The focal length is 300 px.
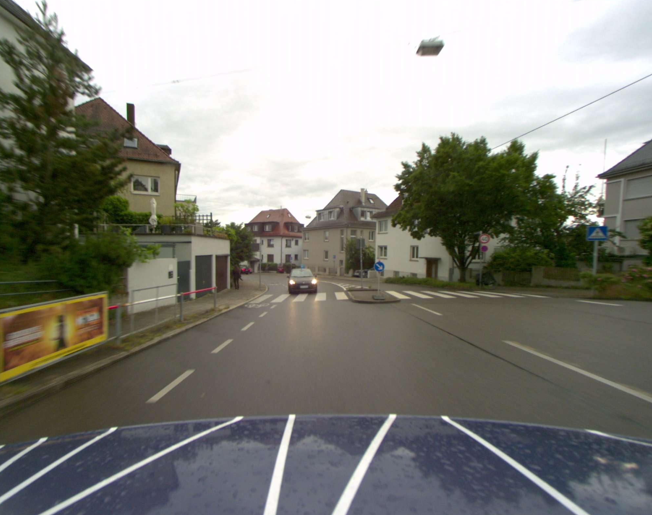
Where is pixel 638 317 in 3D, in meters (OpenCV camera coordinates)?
(8.35, 1.63, 9.05)

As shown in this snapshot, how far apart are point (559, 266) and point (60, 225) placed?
1094 inches

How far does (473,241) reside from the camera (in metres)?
24.6

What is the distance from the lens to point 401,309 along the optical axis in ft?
34.6

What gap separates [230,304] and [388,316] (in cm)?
710

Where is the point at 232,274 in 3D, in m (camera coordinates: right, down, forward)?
(-6.68, 1.24, 20.33)

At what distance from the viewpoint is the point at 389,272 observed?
3560 centimetres

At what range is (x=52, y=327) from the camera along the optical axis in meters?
3.87

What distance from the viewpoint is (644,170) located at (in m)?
24.6

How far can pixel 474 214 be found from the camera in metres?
20.2

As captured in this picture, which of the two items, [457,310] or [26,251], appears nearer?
[26,251]

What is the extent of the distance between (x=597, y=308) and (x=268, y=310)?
10.9 metres

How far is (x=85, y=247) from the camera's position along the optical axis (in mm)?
6491

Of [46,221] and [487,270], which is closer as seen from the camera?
[46,221]

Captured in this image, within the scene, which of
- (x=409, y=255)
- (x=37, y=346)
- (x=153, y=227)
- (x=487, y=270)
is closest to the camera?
(x=37, y=346)

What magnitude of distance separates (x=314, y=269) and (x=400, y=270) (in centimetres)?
1925

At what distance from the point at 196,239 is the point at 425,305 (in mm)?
10193

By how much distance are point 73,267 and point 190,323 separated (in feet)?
10.5

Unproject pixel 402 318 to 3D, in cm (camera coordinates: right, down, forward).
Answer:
(214, 179, 887)

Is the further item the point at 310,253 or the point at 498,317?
the point at 310,253

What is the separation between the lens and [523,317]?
9008 millimetres

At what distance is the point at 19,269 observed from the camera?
5.93 meters

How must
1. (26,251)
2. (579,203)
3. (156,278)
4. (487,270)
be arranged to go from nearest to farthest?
(26,251) < (156,278) < (579,203) < (487,270)
